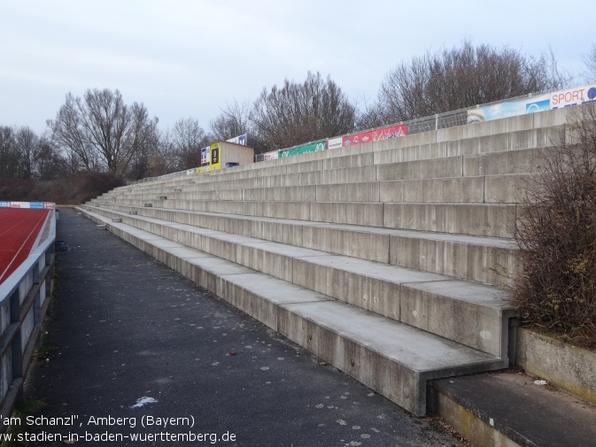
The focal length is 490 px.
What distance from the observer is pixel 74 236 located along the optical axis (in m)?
20.0

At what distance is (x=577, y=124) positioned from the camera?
3.26 meters

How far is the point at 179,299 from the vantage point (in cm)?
773

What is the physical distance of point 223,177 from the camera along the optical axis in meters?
22.6

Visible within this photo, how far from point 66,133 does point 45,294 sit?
7091 cm

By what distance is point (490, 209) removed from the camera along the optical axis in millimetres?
5262

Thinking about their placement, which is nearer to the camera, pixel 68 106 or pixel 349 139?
pixel 349 139

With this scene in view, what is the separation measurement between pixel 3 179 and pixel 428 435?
252 ft

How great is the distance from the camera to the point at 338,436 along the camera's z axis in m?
3.11

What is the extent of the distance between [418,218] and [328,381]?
3.21 m

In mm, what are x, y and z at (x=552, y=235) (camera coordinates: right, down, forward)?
(1673, 81, 3103)

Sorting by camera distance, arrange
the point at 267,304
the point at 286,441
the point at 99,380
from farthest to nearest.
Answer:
the point at 267,304
the point at 99,380
the point at 286,441

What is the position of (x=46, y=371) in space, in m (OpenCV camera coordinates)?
(-2.25, 1.33, 4.62)

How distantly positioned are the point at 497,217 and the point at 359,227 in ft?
9.59

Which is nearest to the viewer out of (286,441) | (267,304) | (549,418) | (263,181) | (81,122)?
(549,418)

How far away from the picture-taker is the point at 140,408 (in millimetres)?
3675

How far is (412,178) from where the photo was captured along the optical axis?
8.55 m

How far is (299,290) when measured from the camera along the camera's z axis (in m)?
6.34

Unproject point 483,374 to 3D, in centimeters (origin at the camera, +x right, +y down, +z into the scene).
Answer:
(129, 105, 330)

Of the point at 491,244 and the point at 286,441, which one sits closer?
the point at 286,441

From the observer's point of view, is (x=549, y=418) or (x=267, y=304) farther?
(x=267, y=304)

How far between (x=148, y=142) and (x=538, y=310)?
72109 mm
